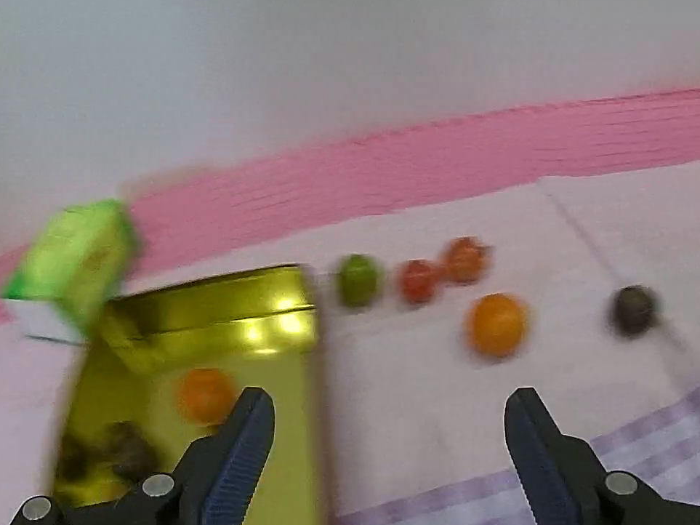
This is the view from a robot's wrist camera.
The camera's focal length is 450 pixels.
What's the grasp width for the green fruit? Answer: 3.3 centimetres
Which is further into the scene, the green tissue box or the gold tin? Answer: The green tissue box
